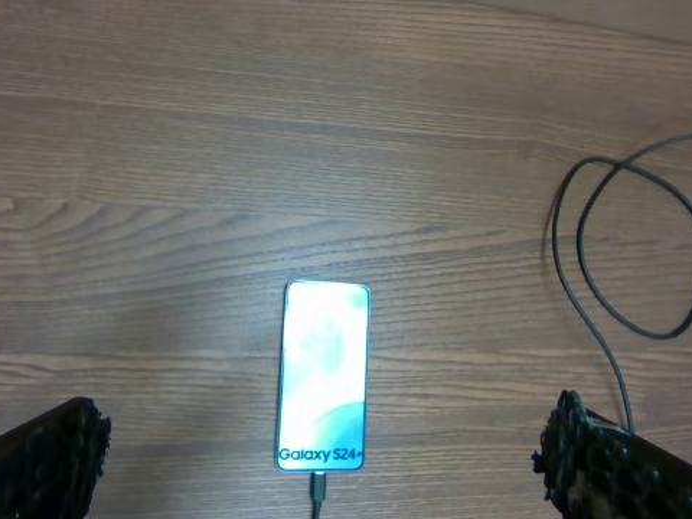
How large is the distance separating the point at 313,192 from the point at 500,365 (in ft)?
0.80

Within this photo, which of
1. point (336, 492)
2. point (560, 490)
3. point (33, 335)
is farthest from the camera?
point (336, 492)

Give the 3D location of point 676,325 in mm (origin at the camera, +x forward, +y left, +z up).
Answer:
(522, -364, -72)

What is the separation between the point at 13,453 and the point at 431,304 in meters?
0.40

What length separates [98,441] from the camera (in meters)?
0.09

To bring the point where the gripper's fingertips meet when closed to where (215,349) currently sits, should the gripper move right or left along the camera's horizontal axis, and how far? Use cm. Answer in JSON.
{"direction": "left", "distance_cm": 10.5}

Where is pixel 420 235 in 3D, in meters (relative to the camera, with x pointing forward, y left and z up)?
(0.456, -0.071, 0.023)

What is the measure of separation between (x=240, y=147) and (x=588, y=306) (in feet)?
1.27

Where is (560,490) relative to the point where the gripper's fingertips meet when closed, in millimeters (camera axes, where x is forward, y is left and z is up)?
(0, -47, -13)

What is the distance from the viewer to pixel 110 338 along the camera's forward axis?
36.9 cm

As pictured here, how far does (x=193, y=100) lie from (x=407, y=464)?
38.0 centimetres

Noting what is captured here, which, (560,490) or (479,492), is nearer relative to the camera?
(560,490)

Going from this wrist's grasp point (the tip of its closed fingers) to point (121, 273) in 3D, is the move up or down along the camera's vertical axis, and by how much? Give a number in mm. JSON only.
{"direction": "up", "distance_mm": 23}

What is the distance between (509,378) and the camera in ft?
1.50

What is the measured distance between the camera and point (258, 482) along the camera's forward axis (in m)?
0.38

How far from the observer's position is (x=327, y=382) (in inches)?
15.84

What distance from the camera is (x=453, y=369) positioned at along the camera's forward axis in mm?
443

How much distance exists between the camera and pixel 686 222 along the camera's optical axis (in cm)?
55.0

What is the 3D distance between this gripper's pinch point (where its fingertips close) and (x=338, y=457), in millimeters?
326

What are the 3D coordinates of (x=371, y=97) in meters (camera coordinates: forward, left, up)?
(0.468, -0.025, 0.162)

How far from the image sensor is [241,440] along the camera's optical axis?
0.38 metres

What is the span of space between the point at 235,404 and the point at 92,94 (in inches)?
11.54

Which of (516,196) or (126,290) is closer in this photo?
(126,290)

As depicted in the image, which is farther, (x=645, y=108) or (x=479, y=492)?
(x=645, y=108)

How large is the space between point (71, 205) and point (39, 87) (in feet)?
0.35

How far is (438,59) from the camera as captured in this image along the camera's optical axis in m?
0.50

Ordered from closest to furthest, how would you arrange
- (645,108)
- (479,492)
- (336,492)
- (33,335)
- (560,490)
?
(560,490), (33,335), (336,492), (479,492), (645,108)
